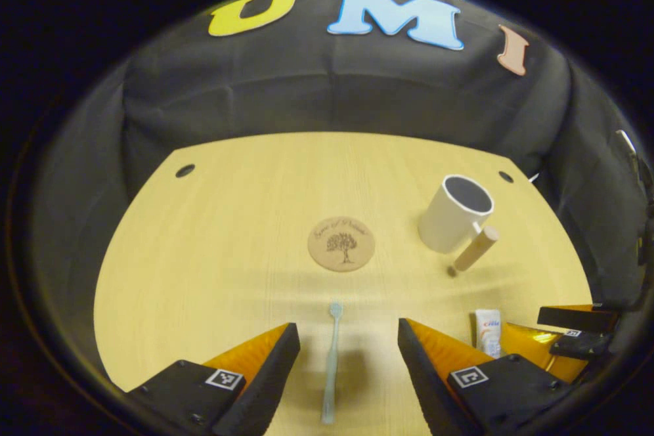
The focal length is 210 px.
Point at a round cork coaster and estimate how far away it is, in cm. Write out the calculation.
Pixel: (341, 239)
Opposite edges: (308, 244), (374, 244)
Size in pixels = 374 − 308 = 66 px
Physical size ≈ 10.0 cm
Distance from the camera = focal length × physical size / size in pixels = 210 × 10.0 / 66 = 31.8 cm
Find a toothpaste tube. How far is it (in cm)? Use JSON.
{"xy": [487, 315], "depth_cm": 22.2}
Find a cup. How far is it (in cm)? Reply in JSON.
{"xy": [461, 207], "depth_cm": 23.3}
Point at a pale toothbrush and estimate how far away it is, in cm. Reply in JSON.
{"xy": [335, 308], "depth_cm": 25.0}
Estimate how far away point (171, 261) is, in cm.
26.6
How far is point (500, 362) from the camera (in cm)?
6.3
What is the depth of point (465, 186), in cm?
28.0
